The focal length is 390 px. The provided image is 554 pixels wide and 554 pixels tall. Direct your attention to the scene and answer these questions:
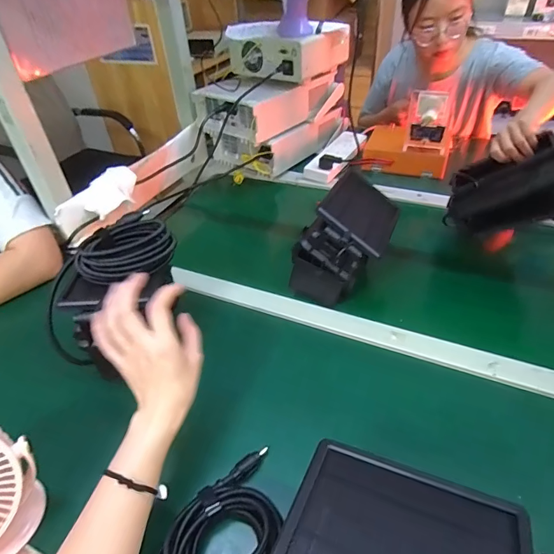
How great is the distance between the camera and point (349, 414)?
0.545 metres

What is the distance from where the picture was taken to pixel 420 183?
98.3cm

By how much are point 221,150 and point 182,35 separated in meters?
0.277

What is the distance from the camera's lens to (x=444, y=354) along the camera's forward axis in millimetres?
560

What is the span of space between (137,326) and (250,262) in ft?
2.506

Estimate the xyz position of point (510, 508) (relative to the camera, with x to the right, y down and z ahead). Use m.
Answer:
(0.177, 0.176, 0.298)

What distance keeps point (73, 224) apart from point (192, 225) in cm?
37.8

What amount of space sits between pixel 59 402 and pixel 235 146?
2.377 ft

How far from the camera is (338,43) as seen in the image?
94.2cm

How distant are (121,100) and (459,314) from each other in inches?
77.17

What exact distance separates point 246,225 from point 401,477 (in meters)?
0.863

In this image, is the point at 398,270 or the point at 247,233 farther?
the point at 247,233

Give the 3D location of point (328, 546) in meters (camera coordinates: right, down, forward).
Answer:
(0.037, 0.193, 0.281)

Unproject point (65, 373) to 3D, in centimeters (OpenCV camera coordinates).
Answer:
(-43.1, 19.7, 80.3)

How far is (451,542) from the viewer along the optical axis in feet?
0.929

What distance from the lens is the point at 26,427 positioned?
2.515 feet

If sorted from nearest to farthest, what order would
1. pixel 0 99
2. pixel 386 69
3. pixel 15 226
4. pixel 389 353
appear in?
pixel 389 353 < pixel 0 99 < pixel 15 226 < pixel 386 69

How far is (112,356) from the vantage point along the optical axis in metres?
0.421

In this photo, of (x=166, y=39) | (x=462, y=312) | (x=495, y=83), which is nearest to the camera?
(x=462, y=312)

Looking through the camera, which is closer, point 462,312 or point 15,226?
point 15,226

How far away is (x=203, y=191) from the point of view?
1.064 m

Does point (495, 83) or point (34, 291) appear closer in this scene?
point (34, 291)

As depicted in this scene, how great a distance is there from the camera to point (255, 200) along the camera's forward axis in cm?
107.0
